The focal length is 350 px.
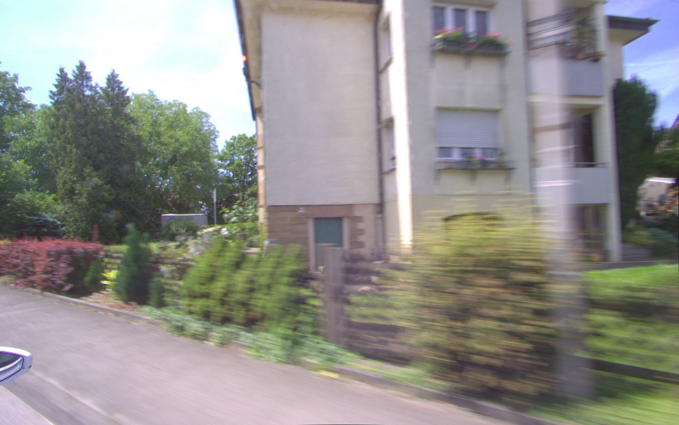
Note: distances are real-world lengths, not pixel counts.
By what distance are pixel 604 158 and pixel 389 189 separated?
651 centimetres

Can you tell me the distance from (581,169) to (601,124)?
1705 millimetres

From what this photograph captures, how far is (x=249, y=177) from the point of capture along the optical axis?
49.0 meters

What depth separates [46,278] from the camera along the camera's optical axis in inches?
259

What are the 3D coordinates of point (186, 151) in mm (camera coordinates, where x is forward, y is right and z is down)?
(32257, -14231, -6014)

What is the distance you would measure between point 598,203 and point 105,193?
23.0 m

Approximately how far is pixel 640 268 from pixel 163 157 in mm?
33866

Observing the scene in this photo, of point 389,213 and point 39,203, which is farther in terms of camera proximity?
point 39,203

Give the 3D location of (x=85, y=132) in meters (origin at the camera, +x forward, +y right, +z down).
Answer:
(21.01, -15.37, -4.99)

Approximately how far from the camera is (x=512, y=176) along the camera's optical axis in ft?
31.3

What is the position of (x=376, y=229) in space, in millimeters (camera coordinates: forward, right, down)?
(10924, 1155, 307)

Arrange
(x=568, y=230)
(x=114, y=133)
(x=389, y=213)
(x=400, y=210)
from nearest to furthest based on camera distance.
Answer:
(x=568, y=230), (x=400, y=210), (x=389, y=213), (x=114, y=133)

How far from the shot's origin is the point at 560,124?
2.42 meters

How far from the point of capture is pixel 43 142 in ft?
87.6

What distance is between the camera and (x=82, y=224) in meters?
19.6

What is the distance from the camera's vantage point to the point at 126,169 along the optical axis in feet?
77.4

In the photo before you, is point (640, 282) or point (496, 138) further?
point (496, 138)

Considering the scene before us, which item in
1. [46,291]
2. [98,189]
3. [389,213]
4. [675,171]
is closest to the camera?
[46,291]

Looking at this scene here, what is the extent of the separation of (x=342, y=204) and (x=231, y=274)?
6.87 metres

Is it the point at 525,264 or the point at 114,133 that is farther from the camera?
the point at 114,133

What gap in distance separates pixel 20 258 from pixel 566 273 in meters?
9.87

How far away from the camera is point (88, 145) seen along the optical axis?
20.8m

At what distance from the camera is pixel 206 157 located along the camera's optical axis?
111ft
